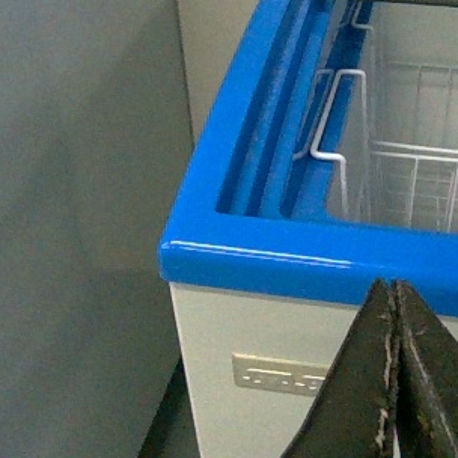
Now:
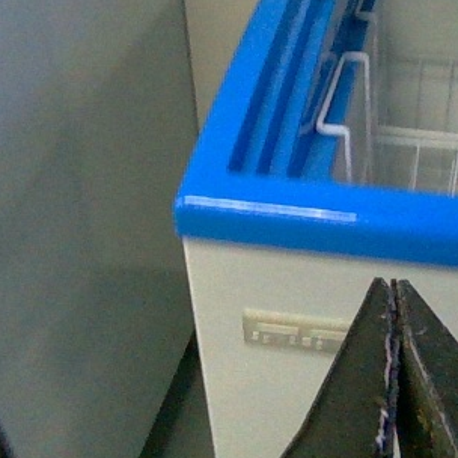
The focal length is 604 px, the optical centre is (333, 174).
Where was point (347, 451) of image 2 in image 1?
on the gripper
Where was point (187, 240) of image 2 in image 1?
[174, 285]
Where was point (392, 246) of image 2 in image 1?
hidden
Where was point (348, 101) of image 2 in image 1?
[344, 121]
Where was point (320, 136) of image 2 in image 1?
[314, 161]
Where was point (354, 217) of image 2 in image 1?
[347, 265]
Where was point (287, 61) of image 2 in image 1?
[279, 84]
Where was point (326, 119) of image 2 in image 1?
[320, 145]
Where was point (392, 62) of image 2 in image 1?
[390, 69]
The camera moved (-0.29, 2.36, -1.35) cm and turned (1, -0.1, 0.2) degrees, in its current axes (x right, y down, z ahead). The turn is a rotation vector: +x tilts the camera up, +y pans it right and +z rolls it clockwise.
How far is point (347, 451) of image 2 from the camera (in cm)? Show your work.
In image 1: it moves with the camera, so can't triangulate
Estimated depth ≈ 6.3 cm
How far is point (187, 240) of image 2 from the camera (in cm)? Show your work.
In image 1: (174, 285)
Lens distortion: small
Corrected for the turn = (174, 285) rotated by (-1, 0.1, -0.2) degrees = (175, 296)
Shift in y = 296 - 240 = 56 px
Pixels from centre = 296 - 174 = 122 px
Depth = (focal length × move down - pixels from centre × move ahead) / shift = (604 × 2.36 - 122 × (-1.35)) / 56 = (1425.44 - (-164.7)) / 56 = 1590.14 / 56 = 28.4 cm
